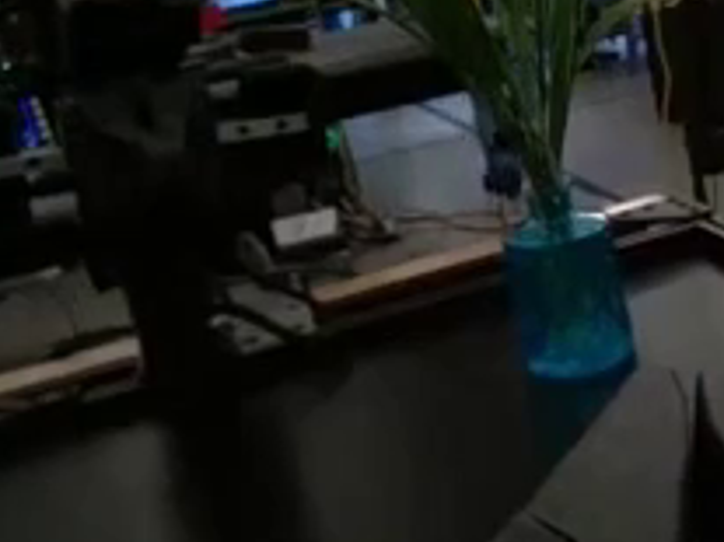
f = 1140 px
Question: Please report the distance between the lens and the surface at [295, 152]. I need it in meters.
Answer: 0.636 m.

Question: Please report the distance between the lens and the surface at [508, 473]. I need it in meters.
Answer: 0.545 m.

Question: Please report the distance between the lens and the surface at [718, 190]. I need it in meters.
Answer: 3.497 m.

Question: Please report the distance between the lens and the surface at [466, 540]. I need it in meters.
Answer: 0.498 m.

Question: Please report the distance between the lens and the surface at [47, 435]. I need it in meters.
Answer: 0.765 m.

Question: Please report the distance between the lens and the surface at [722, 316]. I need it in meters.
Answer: 0.667 m.

